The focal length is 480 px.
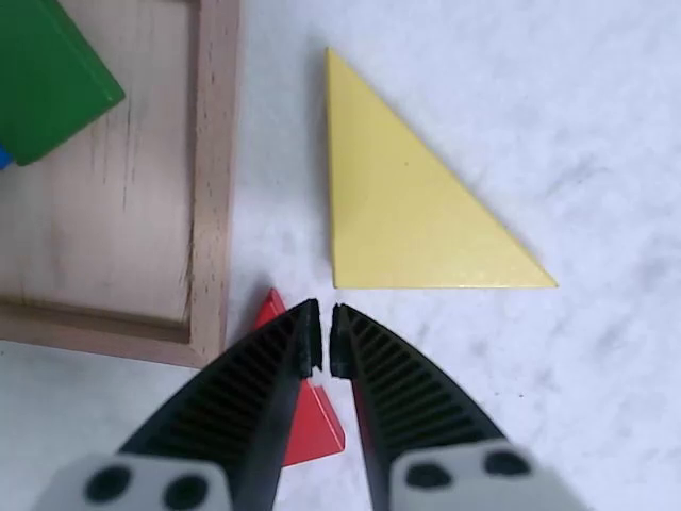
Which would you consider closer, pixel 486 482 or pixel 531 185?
pixel 486 482

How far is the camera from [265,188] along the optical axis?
0.147 m

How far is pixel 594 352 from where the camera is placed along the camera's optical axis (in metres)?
0.167

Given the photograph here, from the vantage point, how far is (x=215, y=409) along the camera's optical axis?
9.1 cm

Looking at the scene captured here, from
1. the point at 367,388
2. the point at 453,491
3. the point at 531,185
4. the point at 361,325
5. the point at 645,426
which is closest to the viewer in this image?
the point at 453,491

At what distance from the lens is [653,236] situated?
150 millimetres

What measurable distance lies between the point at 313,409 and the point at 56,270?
3.81 inches

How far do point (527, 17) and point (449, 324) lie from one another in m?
0.095

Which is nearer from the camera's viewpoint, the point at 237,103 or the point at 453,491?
the point at 453,491

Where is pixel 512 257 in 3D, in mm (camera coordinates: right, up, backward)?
(49, 0, -144)

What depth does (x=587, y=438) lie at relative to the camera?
0.181 meters

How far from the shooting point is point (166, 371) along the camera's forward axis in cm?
17.4

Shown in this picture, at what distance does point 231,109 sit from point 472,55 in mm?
68

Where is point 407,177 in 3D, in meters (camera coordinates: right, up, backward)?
(0.016, 0.022, -0.136)

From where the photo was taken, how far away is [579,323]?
0.534ft

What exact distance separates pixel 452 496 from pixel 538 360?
0.113m

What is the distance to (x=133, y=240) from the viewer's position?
5.99 inches
